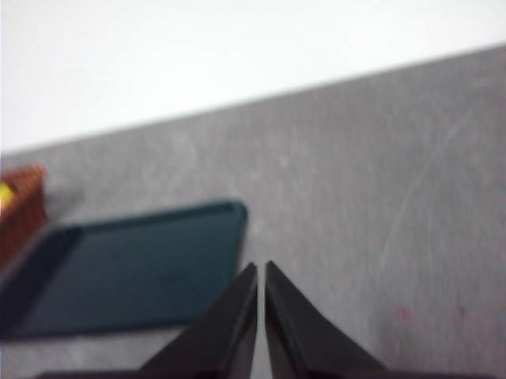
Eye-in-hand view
Should the TCP slide left or right to align with the basket at <20, 205>? Tell me briefly. Left!
How much farther forward along the gripper's axis is the basket at <20, 205> than the fingertips, in centimetres? Tell me briefly. Close to 30.6 cm.
